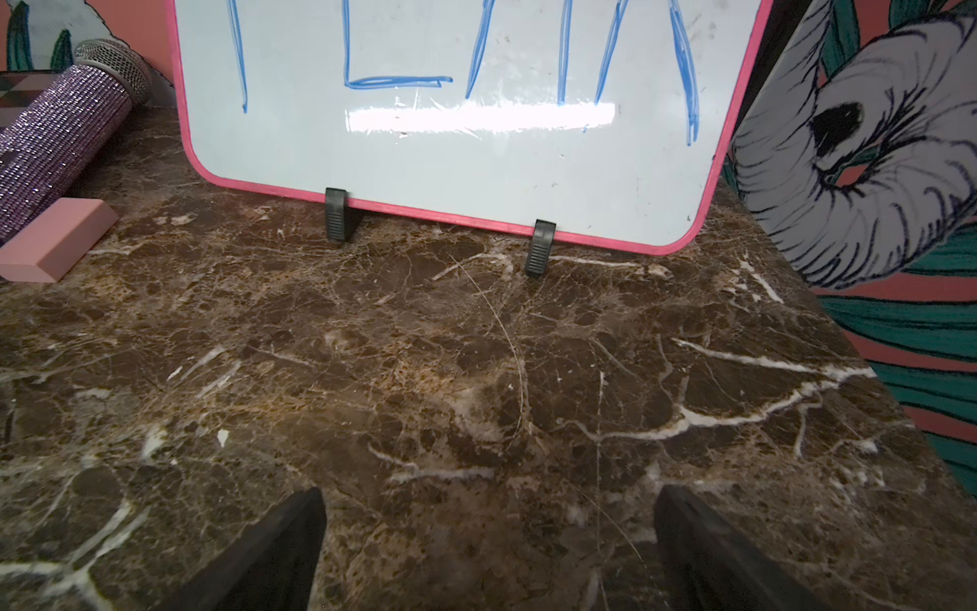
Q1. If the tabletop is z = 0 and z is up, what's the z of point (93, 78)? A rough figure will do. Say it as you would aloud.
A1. Thirty-nine millimetres.

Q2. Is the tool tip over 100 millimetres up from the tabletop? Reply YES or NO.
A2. NO.

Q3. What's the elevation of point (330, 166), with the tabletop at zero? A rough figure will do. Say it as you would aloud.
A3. Thirty-nine millimetres.

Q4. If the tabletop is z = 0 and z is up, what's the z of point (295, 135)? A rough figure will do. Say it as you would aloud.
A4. Fifty-three millimetres.

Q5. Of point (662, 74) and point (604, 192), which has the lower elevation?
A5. Point (604, 192).

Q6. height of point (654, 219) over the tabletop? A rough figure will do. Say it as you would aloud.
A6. Thirty-eight millimetres.

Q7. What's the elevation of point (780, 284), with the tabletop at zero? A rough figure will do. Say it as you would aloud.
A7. Zero millimetres.

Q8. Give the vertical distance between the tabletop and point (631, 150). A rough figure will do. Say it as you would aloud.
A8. Sixty-eight millimetres.

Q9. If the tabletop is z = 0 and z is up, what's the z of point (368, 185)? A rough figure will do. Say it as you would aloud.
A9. Thirty-two millimetres.

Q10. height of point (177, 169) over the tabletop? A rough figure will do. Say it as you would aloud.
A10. Zero millimetres.

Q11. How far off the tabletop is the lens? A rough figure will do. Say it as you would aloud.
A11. One hundred sixty-seven millimetres.

